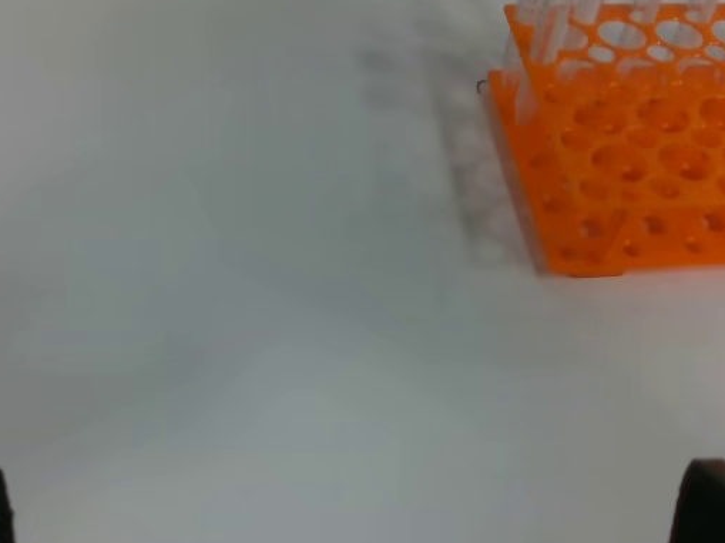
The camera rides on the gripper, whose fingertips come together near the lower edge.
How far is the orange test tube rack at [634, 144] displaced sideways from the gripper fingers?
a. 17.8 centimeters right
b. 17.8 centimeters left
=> a. 17.8 centimeters right
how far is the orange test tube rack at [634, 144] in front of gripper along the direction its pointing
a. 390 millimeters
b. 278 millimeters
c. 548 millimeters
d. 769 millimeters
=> a. 390 millimeters
